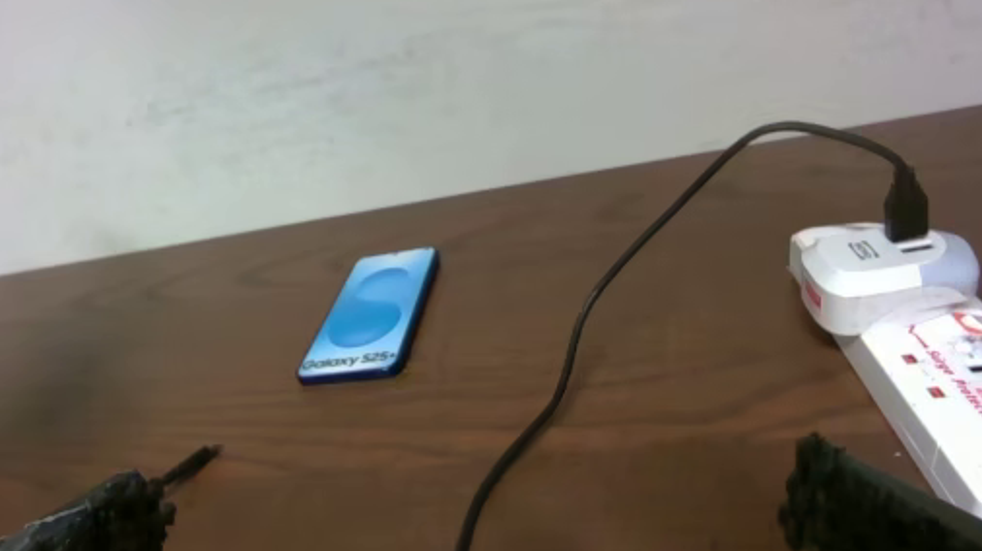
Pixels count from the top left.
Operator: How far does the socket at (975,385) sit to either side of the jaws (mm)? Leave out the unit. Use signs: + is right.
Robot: +211
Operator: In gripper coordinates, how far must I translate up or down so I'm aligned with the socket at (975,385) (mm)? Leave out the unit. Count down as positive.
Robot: +70
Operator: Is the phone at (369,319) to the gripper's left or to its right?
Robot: left
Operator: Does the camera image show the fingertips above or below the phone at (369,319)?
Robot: below
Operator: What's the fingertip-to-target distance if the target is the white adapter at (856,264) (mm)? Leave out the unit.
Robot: 279
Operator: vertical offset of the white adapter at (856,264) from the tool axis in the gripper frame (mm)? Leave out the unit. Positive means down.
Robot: +42
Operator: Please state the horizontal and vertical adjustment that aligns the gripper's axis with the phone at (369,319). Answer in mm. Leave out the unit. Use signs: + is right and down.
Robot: [-61, +136]
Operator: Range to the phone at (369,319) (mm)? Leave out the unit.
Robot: 447
